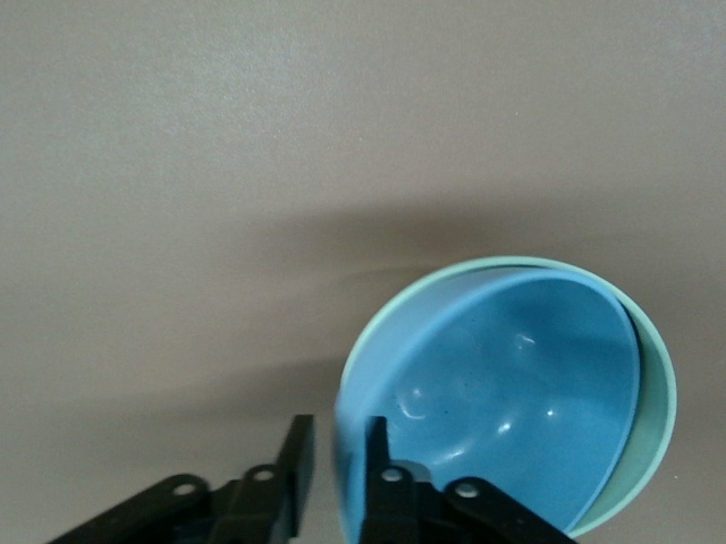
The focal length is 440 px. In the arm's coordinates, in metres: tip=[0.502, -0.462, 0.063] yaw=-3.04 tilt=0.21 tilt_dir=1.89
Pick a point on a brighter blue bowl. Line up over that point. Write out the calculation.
Brighter blue bowl: pixel (500, 373)
Spot straight below the gripper: (338, 443)
Gap right in the image ≈ 0.077 m
Gap up in the image ≈ -0.001 m
Image right, in the arm's axes = (cos(yaw), sin(yaw)) = (cos(-3.04), sin(-3.04)) = (-0.995, -0.101)
Image up, in the arm's axes = (-sin(yaw), cos(yaw)) = (0.101, -0.995)
Move = gap right · image right + gap up · image up = 0.077 · (-0.995, -0.101) + (-0.001) · (0.101, -0.995) = (-0.077, -0.007) m
Goal = tip + move = (0.502, -0.462) + (-0.077, -0.007) = (0.425, -0.469) m
Distance to move = √((-0.077)² + (-0.007)²) = 0.077 m
Lined up before moving (within 0.02 m)? 0.077 ≥ 0.02, so no
